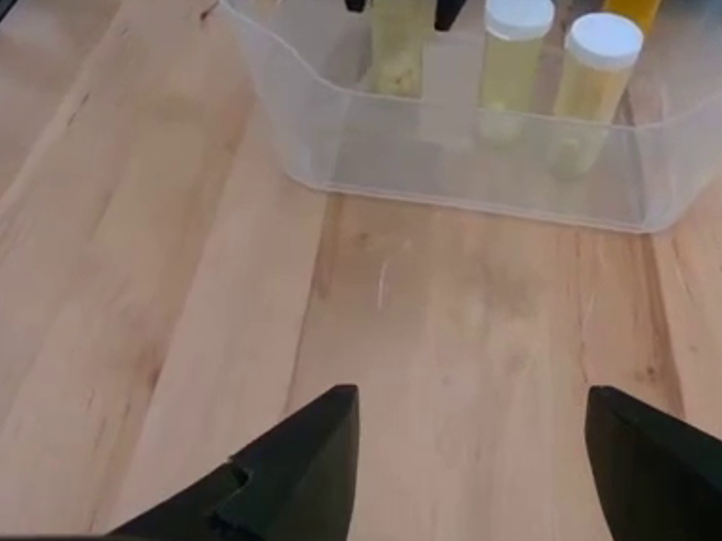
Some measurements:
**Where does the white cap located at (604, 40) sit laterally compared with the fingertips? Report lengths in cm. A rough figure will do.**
right 6 cm

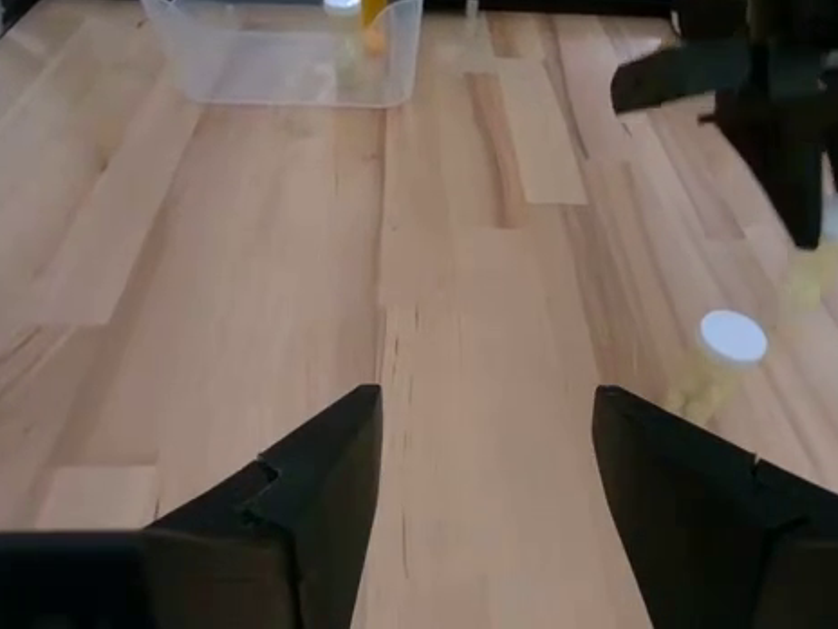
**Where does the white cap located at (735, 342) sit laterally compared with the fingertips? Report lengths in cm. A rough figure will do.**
right 11 cm

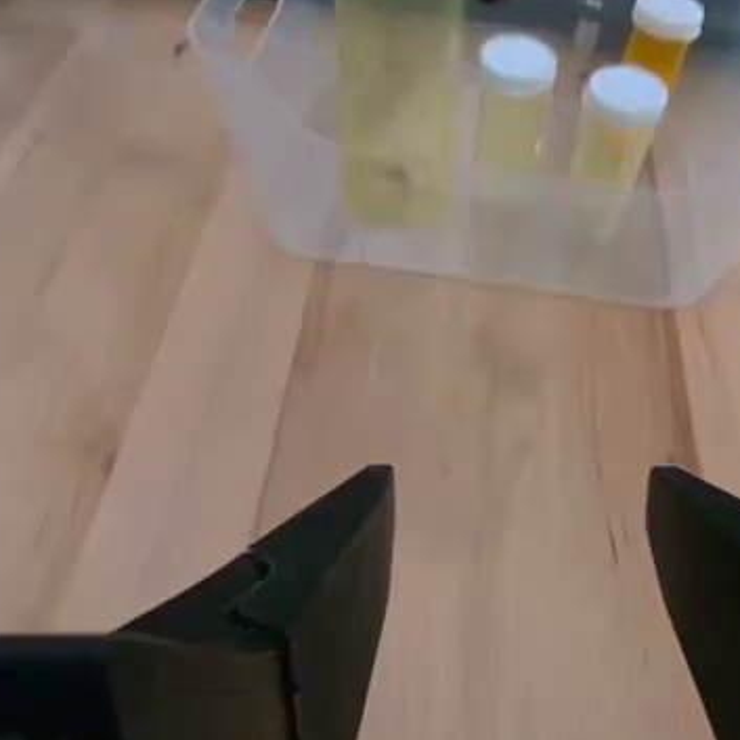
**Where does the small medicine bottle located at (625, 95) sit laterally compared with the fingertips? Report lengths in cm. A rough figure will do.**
right 4 cm

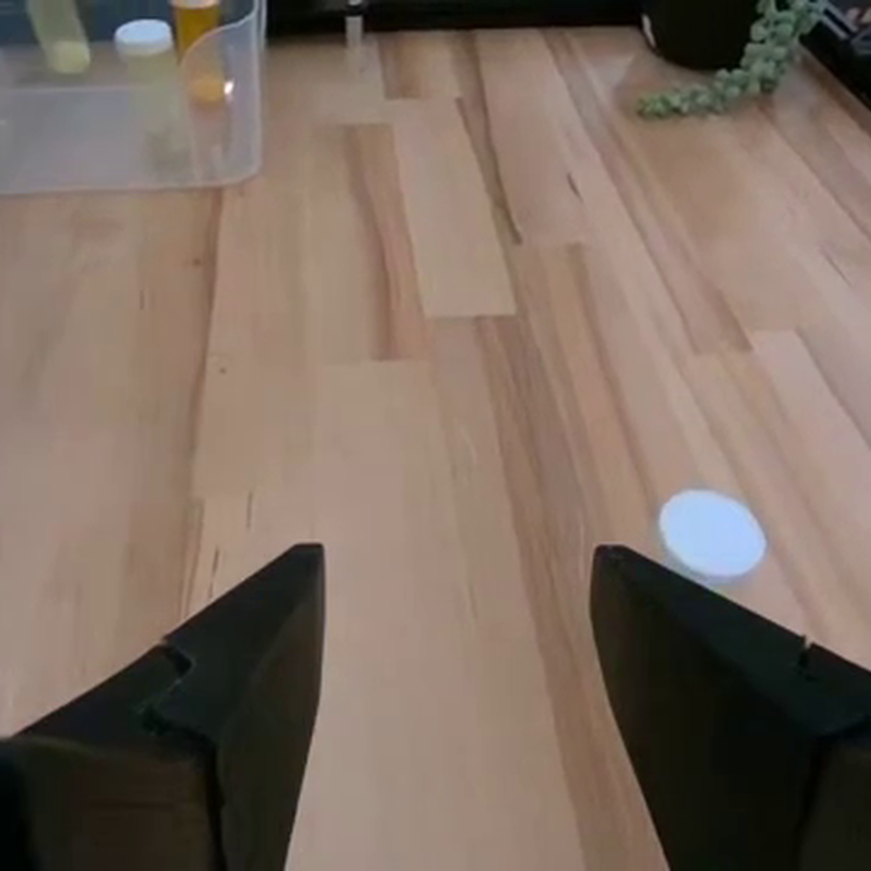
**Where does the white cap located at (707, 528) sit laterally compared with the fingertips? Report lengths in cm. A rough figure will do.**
right 7 cm

